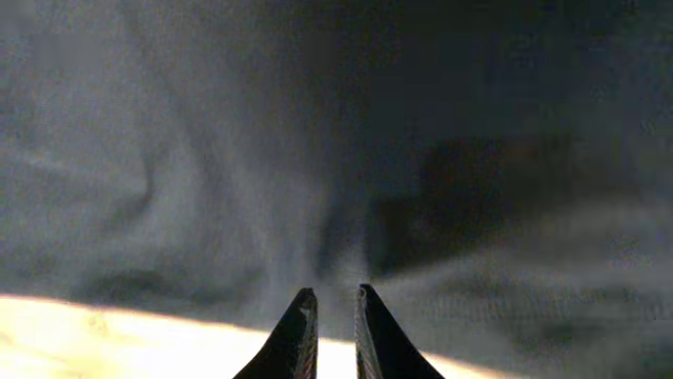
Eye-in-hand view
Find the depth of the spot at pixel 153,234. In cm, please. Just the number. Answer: 12.5
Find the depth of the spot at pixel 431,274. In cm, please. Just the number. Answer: 10.2
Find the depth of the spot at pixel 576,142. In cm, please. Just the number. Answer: 7.7
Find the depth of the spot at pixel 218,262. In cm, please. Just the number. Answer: 12.7
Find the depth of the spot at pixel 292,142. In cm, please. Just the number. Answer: 9.4
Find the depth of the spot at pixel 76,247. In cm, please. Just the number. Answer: 14.3
